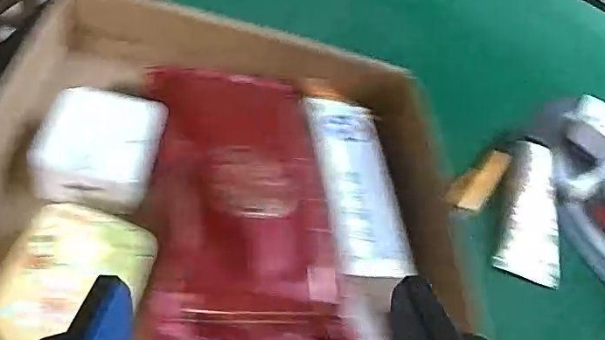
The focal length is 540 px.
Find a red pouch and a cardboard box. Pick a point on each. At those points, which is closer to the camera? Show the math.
Red pouch: pixel (247, 220), depth ≈ 21.2 cm
Cardboard box: pixel (228, 33), depth ≈ 28.9 cm
Depths: 21.2 < 28.9
Closer to the camera: red pouch
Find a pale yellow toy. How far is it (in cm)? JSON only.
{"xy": [67, 270], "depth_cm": 18.3}
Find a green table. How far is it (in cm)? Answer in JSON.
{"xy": [439, 12], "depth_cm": 46.5}
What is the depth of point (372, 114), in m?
0.314
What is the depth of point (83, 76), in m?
0.282
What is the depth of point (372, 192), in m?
0.253
